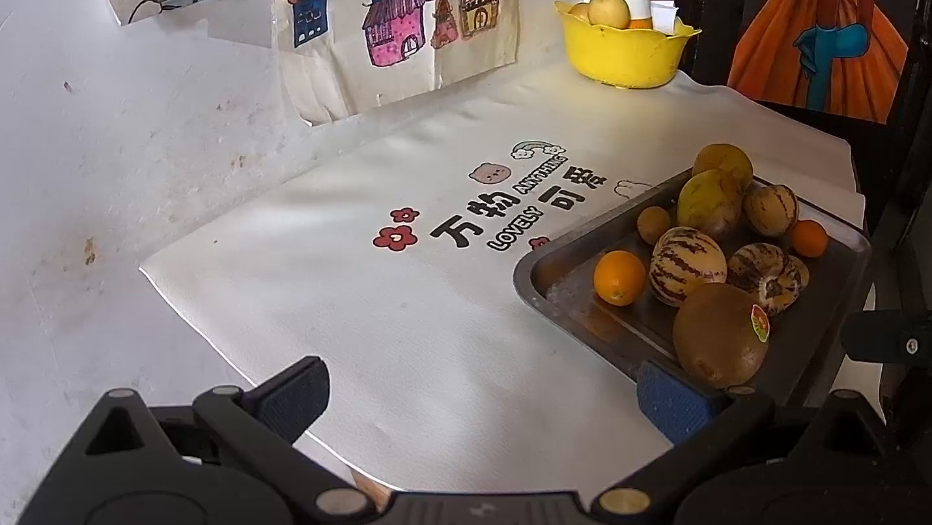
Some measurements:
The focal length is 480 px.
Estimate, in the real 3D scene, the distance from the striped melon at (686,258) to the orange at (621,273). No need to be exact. 4 cm
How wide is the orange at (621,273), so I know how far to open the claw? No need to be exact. 3 cm
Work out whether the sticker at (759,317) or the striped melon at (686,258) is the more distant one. The striped melon
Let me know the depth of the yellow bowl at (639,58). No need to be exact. 59 cm
